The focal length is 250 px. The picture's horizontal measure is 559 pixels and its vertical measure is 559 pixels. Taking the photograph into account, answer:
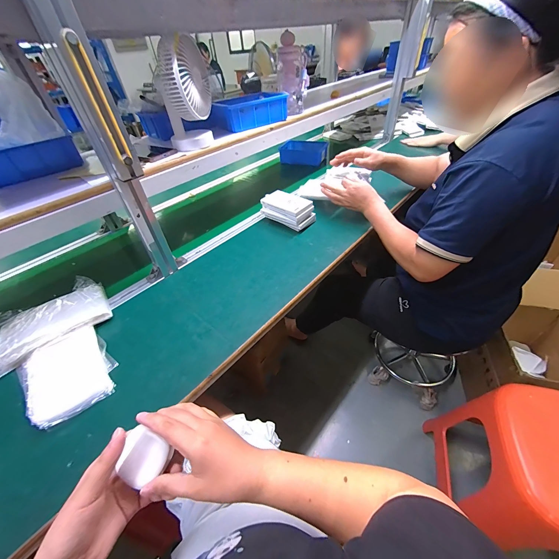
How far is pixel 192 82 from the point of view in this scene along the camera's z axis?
53.1cm

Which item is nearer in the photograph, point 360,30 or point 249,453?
point 249,453

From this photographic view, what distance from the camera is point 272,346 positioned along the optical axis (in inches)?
40.35

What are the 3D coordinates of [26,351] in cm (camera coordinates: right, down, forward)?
(-46.9, 13.3, 47.0)

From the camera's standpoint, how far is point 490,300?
0.64m

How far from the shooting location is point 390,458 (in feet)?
3.06

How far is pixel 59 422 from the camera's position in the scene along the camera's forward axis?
0.39 metres

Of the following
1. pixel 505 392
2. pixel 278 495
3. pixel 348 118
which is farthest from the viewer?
pixel 348 118

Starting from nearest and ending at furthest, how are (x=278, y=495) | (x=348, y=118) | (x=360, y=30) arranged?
(x=278, y=495) → (x=348, y=118) → (x=360, y=30)

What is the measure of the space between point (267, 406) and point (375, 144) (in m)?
1.35

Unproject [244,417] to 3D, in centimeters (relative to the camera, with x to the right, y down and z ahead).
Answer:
(-6.8, 27.0, 49.5)

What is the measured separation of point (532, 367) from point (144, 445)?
1334 millimetres

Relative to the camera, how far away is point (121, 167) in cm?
43.5

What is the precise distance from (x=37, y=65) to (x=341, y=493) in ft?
3.35

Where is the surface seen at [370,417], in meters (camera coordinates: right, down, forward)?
(0.374, 0.566, 1.038)

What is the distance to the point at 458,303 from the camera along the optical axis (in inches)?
26.28

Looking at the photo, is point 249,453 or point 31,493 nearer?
point 249,453

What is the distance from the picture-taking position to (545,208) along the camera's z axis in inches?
19.34

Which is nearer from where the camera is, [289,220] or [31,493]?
[31,493]

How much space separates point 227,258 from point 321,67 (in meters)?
1.21

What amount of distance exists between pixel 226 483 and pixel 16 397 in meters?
0.42

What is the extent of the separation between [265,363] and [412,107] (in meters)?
1.35

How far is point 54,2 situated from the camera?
306 mm
